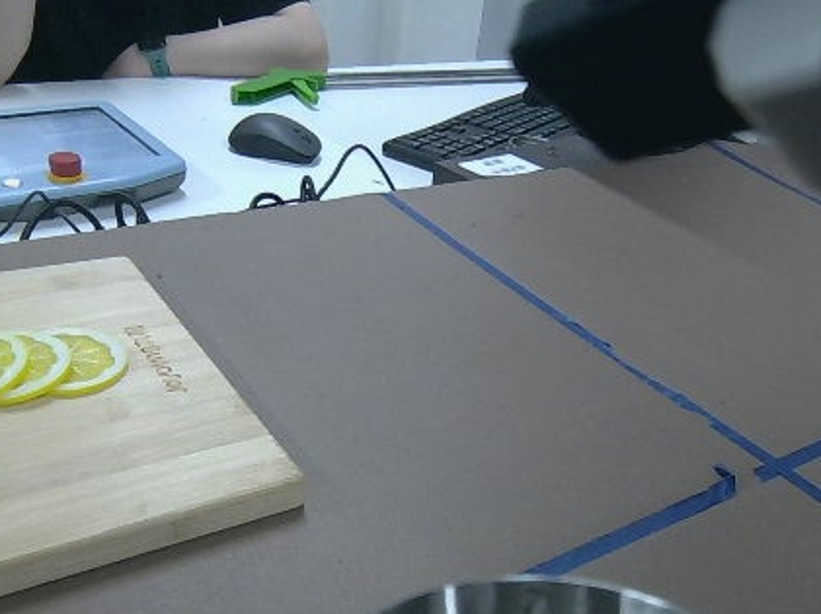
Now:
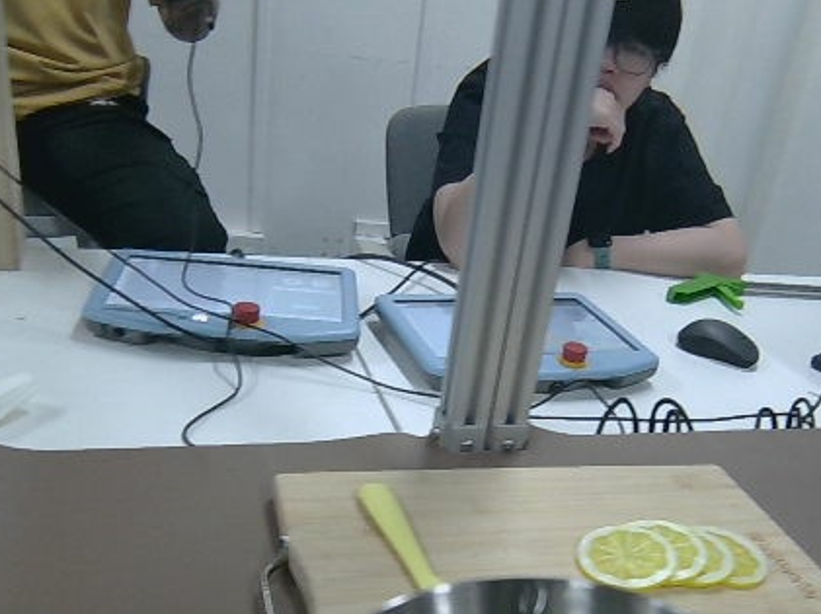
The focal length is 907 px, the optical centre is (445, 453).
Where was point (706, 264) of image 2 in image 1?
[279, 58]
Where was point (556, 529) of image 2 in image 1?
out of view
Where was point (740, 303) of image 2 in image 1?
[315, 96]
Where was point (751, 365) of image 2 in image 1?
[311, 159]
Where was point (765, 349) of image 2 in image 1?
[330, 141]
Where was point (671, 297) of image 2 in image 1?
[236, 98]
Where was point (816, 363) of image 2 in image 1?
[385, 149]
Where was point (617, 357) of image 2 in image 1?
[128, 165]
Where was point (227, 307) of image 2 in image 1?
out of view
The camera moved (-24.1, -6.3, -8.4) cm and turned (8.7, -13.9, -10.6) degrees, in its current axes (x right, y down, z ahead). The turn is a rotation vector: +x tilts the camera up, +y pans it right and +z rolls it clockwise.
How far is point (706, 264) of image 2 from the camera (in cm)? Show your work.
Match in image 1: (279, 58)
Lens distortion: small
Without the rotation = (279, 58) rotated by (-8.7, 13.9, 10.6) degrees = (562, 212)
Disparity in x = 562 - 706 = -144 px
Pixels from centre = 562 - 445 = 117 px
Depth = (focal length * move right - pixels from centre * move ahead) / disparity = (907 * (-24.1) - 117 * (-8.4)) / (-144) = (-21858.7 - (-982.8)) / (-144) = -20875.9 / (-144) = 145.0 cm
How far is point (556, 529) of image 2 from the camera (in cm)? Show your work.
Match in image 1: out of view, so can't triangulate
Estimated depth: about 56.8 cm
